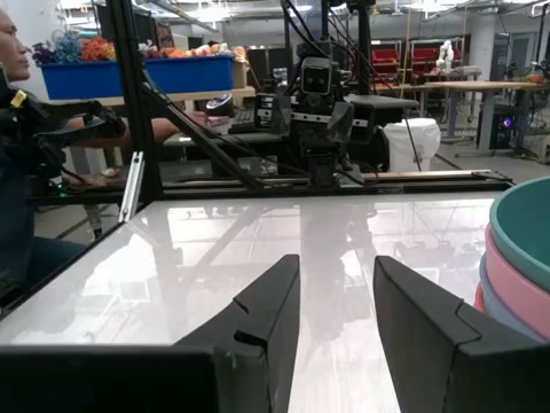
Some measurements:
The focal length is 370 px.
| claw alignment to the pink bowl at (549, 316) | Right: 9.6 cm, down: 4.1 cm. |
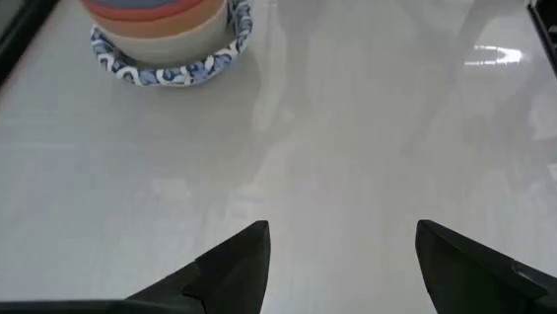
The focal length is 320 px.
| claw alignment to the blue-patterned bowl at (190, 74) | Left: 16.1 cm, up: 4.5 cm. |
